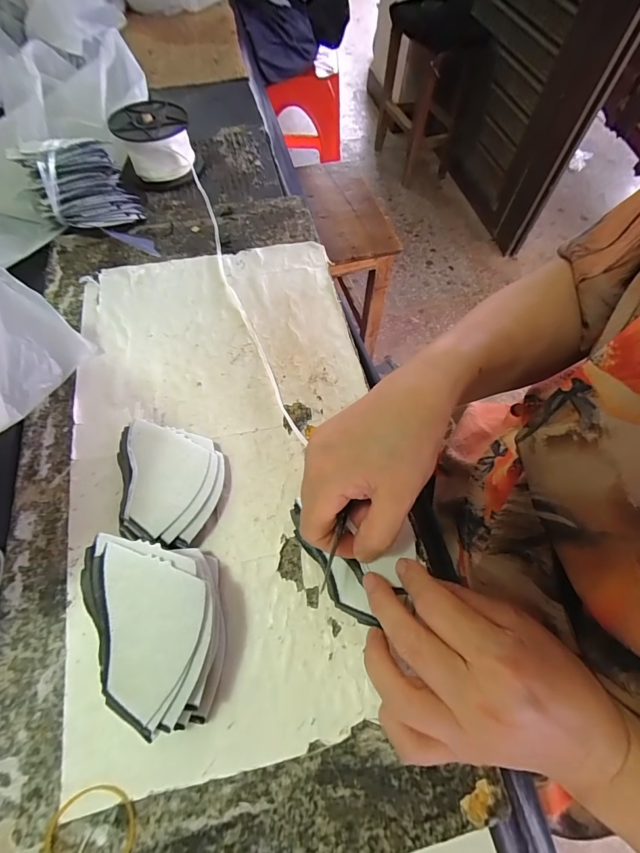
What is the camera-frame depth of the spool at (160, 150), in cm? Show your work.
Opposite edges: (137, 102), (172, 188)
Real size across the view ≈ 11.8 cm
Apparent size = √((172 − 137)² + (188 − 102)²) = 93 px
Focal length ≈ 380 px
Depth = focal length × real size / apparent size = 380 × 11.8 / 93 = 48.2 cm
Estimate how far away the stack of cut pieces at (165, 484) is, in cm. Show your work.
Opposite edges: (169, 427), (169, 548)
Real size across the view ≈ 9.2 cm
Apparent size = 548 − 427 = 121 px
Depth = focal length × real size / apparent size = 380 × 9.2 / 121 = 28.9 cm
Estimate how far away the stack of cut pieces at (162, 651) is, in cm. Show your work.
Opposite edges: (127, 539), (150, 742)
Real size across the view ≈ 12.7 cm
Apparent size = √((150 − 127)² + (742 − 539)²) = 204 px
Depth = focal length × real size / apparent size = 380 × 12.7 / 204 = 23.7 cm
